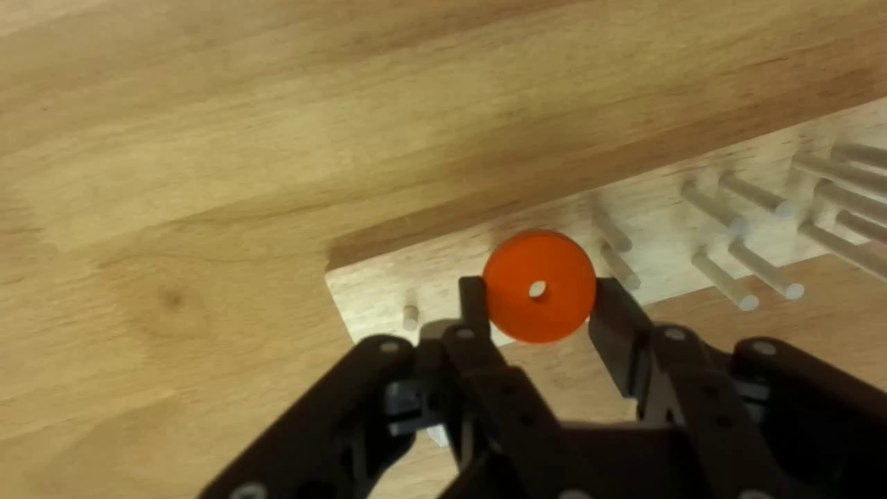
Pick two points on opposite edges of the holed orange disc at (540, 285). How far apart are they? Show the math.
Actual size: about 3.5 cm
Opposite edges: (532, 231), (549, 342)
Size in pixels = sqrt((549 - 532)^2 + (342 - 231)^2) = 112 px
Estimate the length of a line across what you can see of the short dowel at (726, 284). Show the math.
Actual size: about 2.8 cm
Opposite edges: (692, 256), (754, 308)
Size in pixels = sqrt((754 - 692)^2 + (308 - 256)^2) = 81 px
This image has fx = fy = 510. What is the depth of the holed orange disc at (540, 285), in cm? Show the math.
Distance = focal length * actual size / size in pixels = 510 * 3.5 / 112 = 15.9 cm
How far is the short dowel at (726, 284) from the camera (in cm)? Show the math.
Distance = focal length * actual size / size in pixels = 510 * 2.8 / 81 = 17.6 cm
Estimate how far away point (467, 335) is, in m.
0.126
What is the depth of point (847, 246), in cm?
18.1
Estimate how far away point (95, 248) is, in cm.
20.5
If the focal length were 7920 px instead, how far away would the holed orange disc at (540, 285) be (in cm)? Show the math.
Distance = focal length * actual size / size in pixels = 7920 * 3.5 / 112 = 247.5 cm
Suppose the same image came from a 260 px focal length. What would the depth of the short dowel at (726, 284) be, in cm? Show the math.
Distance = focal length * actual size / size in pixels = 260 * 2.8 / 81 = 9.0 cm
